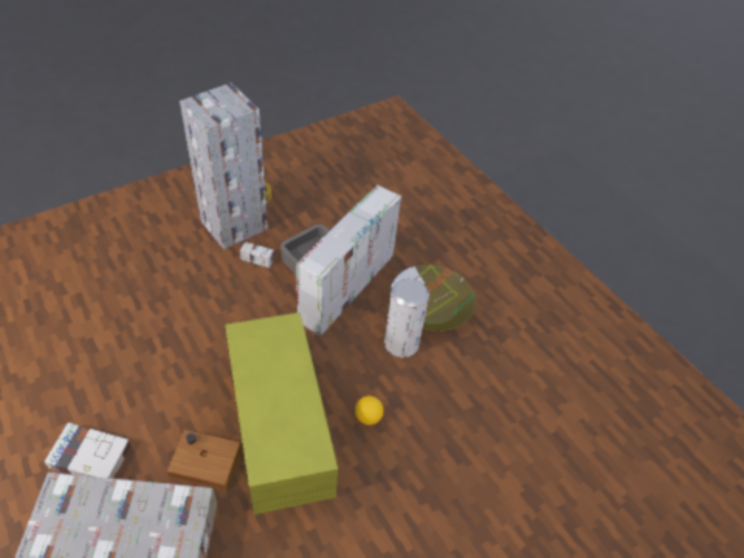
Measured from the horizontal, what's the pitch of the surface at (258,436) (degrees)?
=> 0°
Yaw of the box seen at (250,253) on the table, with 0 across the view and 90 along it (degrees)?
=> 18°
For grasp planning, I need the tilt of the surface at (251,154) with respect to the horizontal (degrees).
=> 90°
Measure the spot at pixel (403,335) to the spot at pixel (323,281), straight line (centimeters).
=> 14.6 centimeters
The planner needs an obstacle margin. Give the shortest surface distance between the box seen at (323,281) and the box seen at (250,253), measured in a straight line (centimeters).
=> 11.1 centimeters
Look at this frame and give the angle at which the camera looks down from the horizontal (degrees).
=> 49°
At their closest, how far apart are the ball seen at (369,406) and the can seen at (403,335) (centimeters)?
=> 9.4 centimeters
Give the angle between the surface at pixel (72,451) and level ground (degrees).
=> 0°
